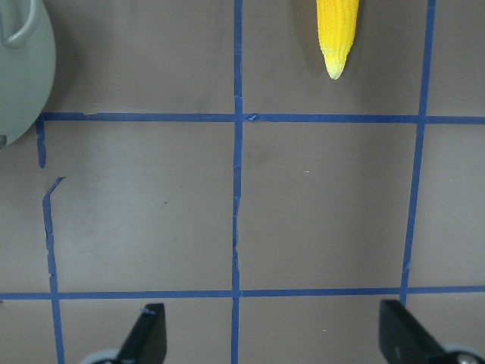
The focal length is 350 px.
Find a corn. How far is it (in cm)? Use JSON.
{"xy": [336, 14], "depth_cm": 38.8}
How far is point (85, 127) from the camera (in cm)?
43.3
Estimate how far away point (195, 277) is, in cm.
47.9
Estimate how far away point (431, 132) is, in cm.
45.8
